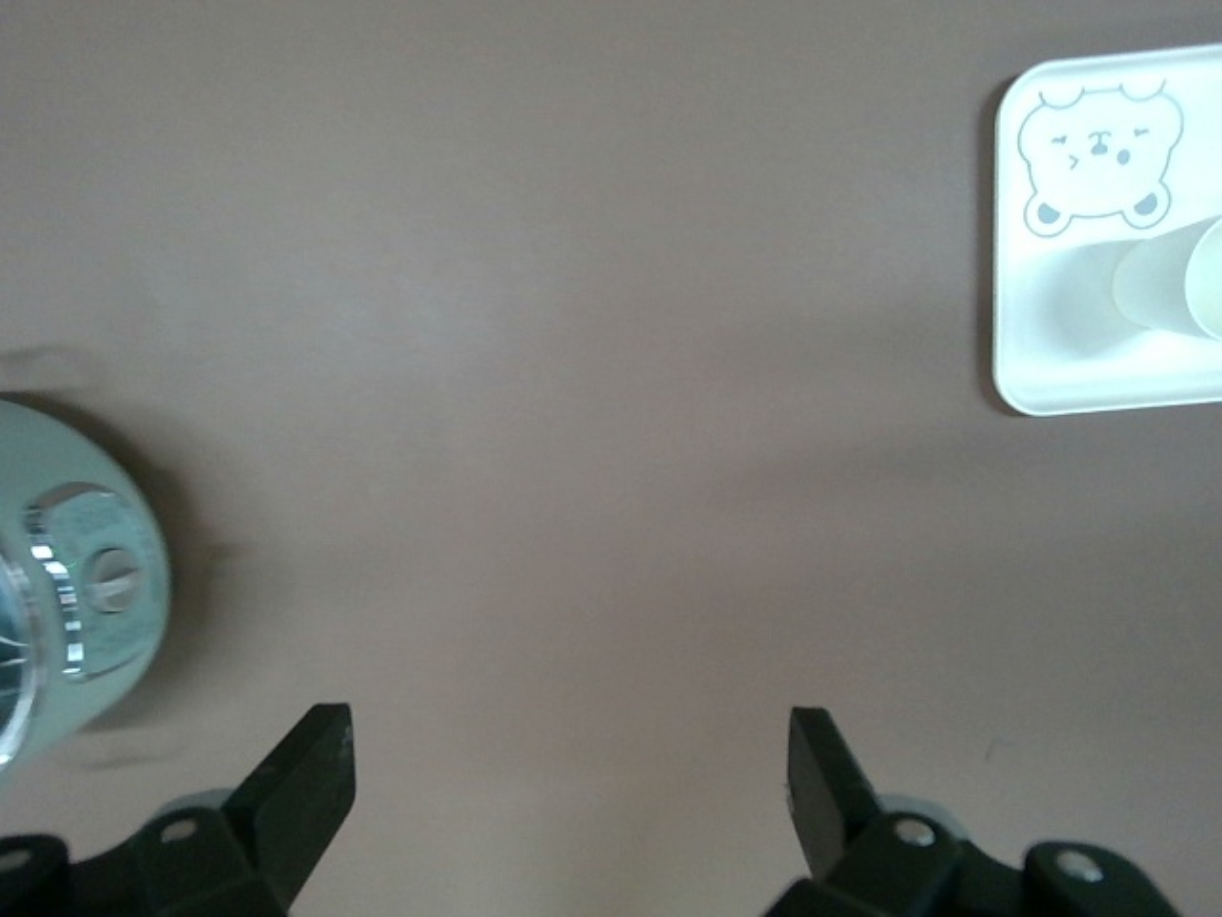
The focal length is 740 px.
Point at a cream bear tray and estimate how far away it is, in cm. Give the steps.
Position in the image: (1110, 142)
Edges: (1108, 58), (1108, 407)
Span in pixels = 407 - 58 = 349 px
True span ≈ 22.1 cm
Depth = focal length · true span / span in pixels = 740 · 22.1 / 349 = 46.9 cm
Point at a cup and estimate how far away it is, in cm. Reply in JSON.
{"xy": [1169, 277], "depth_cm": 42.4}
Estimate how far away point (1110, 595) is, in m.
0.53
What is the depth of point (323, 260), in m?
0.50
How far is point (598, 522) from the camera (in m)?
0.53
